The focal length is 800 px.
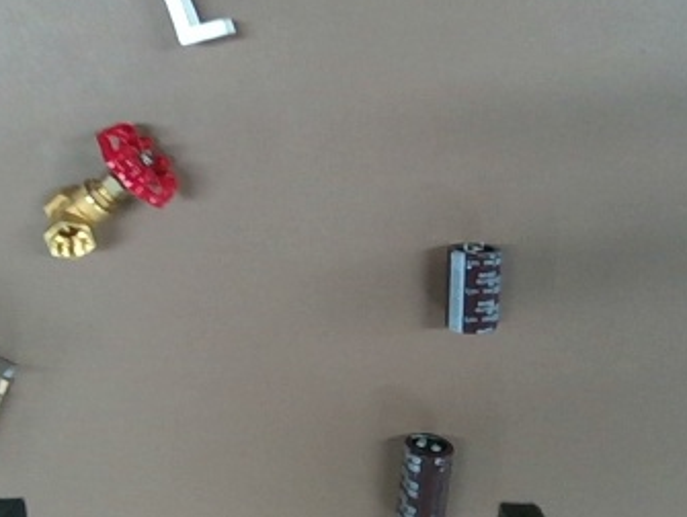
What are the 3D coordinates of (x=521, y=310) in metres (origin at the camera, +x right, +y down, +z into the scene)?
(0.106, 0.031, 0.479)

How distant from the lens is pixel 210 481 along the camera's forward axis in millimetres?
494

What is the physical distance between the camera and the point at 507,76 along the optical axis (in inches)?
17.53

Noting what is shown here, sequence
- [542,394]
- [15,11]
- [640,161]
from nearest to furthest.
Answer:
[15,11]
[640,161]
[542,394]

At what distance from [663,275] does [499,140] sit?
130 mm

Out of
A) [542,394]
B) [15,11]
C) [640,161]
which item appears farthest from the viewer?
[542,394]

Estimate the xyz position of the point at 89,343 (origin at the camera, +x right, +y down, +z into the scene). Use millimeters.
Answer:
(-152, 51, 468)

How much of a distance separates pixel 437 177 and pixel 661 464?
0.234 meters

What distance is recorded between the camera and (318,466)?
49.6 cm

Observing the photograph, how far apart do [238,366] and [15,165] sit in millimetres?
174

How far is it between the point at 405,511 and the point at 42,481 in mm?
225

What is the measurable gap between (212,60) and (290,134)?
0.193 ft

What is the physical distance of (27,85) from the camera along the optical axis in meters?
0.431

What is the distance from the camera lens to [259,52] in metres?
0.434

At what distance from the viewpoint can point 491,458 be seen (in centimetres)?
50.1

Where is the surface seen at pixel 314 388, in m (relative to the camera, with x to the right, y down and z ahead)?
(-0.018, 0.079, 0.483)

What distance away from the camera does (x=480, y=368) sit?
0.486 metres

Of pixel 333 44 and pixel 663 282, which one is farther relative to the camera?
pixel 663 282

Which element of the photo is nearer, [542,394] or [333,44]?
[333,44]

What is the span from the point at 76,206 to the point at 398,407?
22.4 cm

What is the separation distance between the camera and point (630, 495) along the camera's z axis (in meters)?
0.512

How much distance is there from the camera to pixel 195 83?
17.17 inches

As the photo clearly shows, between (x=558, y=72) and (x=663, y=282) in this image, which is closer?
(x=558, y=72)
